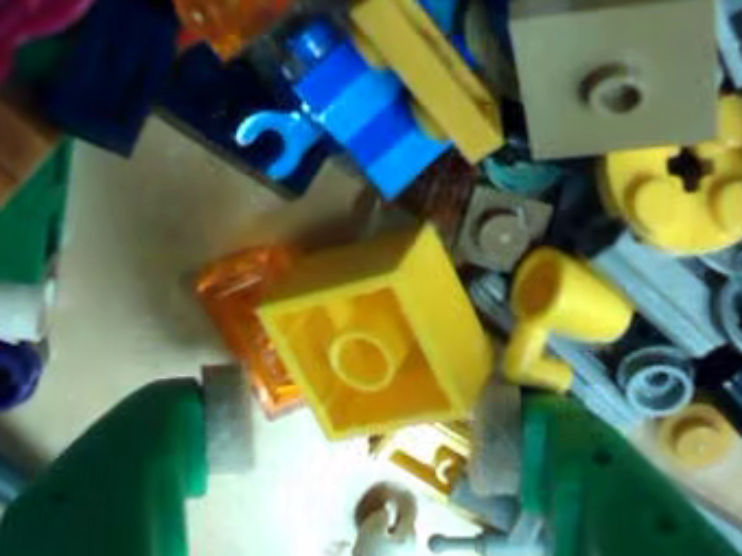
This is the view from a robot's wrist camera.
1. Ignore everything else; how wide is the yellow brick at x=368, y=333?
21 mm
